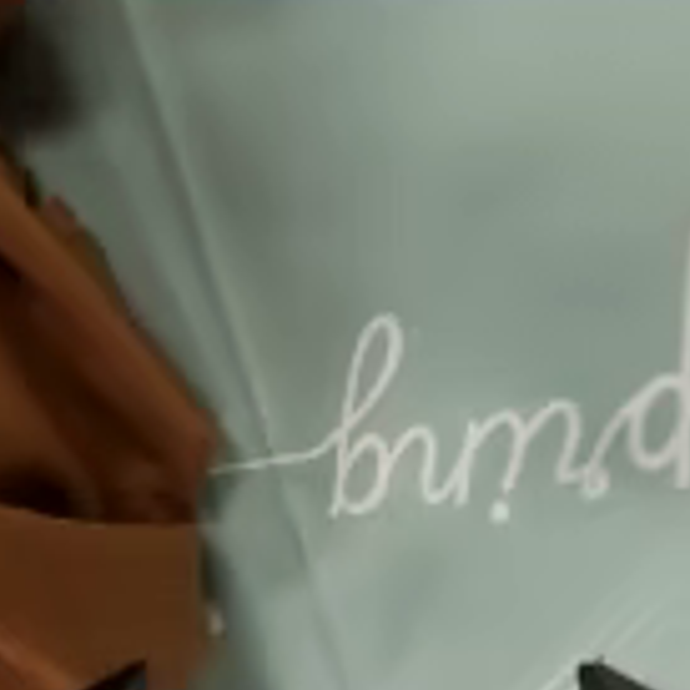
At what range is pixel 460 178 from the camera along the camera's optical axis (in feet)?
0.674

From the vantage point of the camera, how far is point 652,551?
20.4 cm

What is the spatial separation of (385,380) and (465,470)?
0.94 inches

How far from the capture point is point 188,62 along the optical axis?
0.233m

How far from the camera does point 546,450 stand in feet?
0.691

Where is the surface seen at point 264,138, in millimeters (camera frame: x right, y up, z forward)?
(-15, 39, 227)

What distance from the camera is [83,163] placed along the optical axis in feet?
0.846

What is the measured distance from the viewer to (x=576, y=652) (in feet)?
0.714

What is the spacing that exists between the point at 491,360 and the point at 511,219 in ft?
0.086

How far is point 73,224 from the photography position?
261mm

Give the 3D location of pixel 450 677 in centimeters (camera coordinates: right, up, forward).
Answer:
(2.2, -7.0, 23.7)

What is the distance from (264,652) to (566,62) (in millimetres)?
150

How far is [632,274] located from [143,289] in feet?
0.369

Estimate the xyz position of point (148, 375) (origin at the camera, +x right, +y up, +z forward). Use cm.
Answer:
(-4.3, -0.7, 25.1)

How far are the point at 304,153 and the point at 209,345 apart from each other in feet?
0.166

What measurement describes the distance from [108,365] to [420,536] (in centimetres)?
7.7

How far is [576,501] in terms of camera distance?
0.210 meters

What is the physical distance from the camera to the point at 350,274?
0.224 metres
